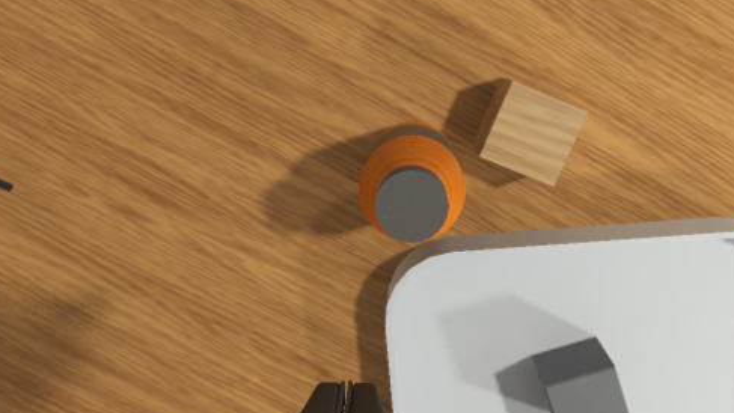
less depth (the block seen at column 528, row 131 vs the bottle seen at column 412, row 183):
the bottle
greater camera distance (the tray seen at column 651, row 309, point column 394, row 181):
the tray seen at column 651, row 309
measured depth of the cube seen at column 582, row 392:
350 mm
lens-to-point column 172, row 320 distance:
401 mm
point column 731, row 308 depth from viewpoint:
373 mm
point column 579, row 302 depth (from camera):
379 mm
measured distance the block seen at column 528, row 131 to point column 579, row 302:
115 mm
